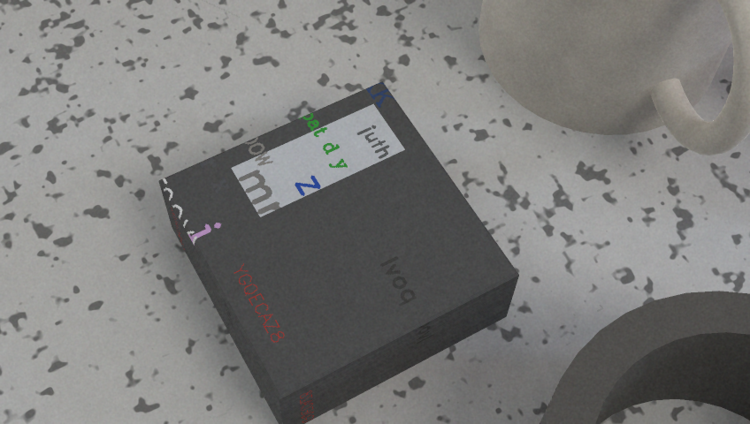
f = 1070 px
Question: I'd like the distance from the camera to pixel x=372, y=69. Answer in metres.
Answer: about 0.370 meters

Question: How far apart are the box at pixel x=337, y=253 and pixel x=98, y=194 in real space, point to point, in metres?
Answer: about 0.090 meters

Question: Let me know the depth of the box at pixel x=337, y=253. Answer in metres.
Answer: about 0.300 meters

